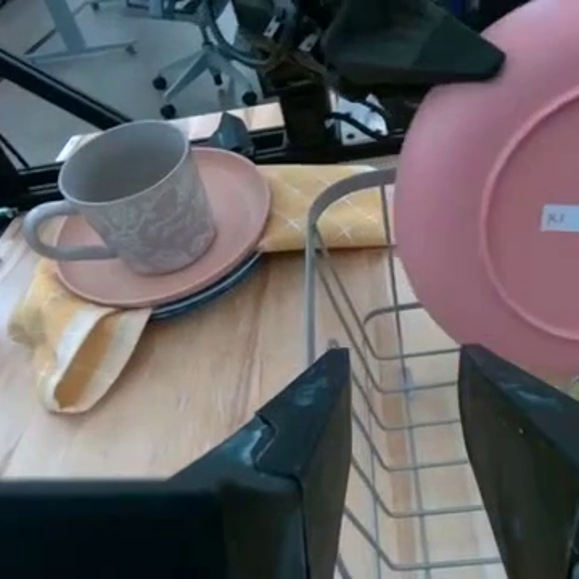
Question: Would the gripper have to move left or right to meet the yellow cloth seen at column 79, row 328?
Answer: Left

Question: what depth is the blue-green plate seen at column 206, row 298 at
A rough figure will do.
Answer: 43 centimeters

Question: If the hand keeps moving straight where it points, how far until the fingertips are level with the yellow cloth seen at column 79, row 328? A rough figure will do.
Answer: 25 centimeters

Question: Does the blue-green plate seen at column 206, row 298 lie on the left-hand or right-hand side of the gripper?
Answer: Left

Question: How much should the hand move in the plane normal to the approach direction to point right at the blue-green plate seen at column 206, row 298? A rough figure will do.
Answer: Left: 13 centimeters, down: 10 centimeters

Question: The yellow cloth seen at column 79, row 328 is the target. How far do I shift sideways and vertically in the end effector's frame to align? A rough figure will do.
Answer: Left: 21 centimeters, down: 11 centimeters

